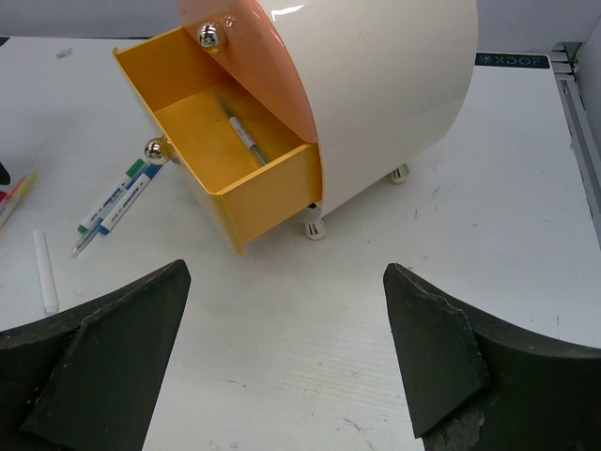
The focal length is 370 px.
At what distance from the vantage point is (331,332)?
359mm

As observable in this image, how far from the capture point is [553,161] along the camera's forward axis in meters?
0.45

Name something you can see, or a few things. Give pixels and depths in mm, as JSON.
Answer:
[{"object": "short white bar", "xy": [44, 283], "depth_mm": 415}, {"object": "cream organiser", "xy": [394, 85], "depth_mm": 265}]

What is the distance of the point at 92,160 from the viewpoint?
516 millimetres

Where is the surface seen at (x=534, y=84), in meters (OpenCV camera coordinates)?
(0.336, -0.211, 0.522)

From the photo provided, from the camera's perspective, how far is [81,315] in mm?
89

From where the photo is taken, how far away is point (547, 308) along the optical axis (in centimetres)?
35.1

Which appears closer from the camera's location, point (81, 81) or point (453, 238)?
point (453, 238)

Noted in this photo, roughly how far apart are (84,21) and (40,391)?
2.858 feet

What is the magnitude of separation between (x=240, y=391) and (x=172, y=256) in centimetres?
17.2

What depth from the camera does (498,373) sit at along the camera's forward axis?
68 millimetres

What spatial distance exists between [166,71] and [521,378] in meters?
0.41

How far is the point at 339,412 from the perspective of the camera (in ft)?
1.05

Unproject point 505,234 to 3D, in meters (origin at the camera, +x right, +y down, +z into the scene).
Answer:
(0.223, 0.004, 0.398)

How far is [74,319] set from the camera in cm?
8.6

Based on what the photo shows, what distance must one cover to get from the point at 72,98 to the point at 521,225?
27.03 inches

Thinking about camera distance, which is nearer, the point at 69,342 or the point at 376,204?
the point at 69,342
